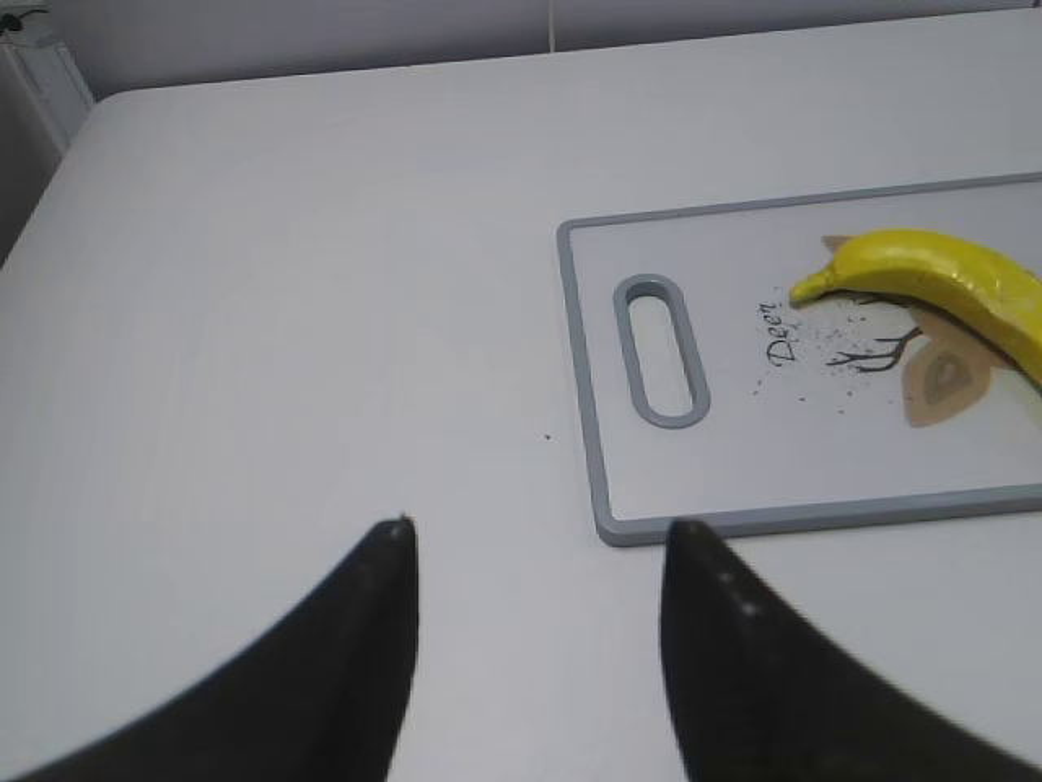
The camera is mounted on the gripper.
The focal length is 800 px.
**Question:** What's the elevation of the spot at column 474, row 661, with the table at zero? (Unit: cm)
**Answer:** 0.0cm

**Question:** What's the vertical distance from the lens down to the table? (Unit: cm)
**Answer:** 33.7cm

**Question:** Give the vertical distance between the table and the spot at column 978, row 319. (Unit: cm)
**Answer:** 1.9cm

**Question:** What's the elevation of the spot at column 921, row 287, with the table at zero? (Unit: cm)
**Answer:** 2.1cm

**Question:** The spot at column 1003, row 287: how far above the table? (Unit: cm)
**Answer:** 3.4cm

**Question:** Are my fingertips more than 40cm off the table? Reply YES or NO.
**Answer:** NO

